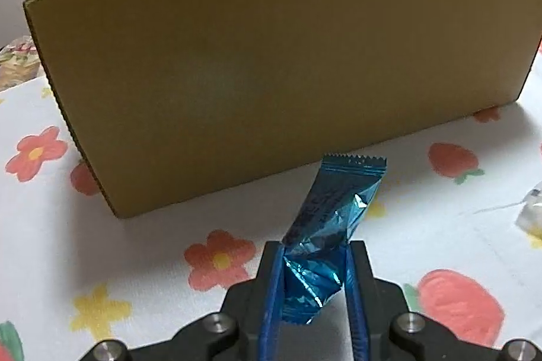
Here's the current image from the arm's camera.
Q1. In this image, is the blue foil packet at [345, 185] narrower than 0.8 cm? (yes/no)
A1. no

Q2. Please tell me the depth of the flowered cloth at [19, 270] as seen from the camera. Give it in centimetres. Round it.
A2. 14 cm

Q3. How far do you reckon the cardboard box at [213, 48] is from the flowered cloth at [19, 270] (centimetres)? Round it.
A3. 16 cm

